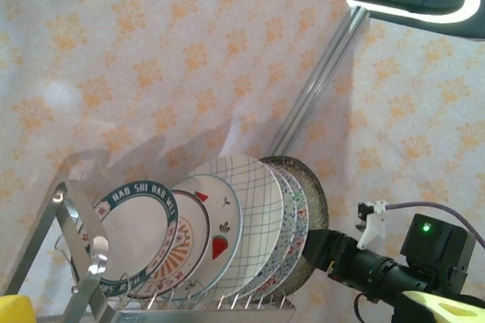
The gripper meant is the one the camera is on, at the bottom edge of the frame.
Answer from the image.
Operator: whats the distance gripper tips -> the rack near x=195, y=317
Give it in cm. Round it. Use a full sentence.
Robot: The distance separating the rack near x=195, y=317 from the fingertips is 40 centimetres.
